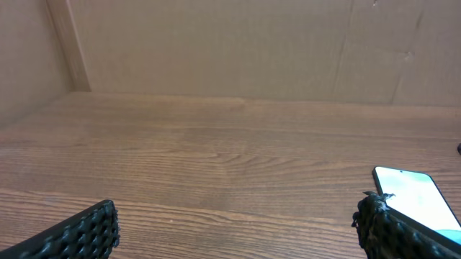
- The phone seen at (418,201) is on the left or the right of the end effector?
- The phone seen at (418,201)? right.
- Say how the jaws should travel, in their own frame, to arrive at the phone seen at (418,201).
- You'd move 0.243 m to the right, 0.143 m down and 0.158 m forward.
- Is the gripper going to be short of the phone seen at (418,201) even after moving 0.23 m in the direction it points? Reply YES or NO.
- NO.
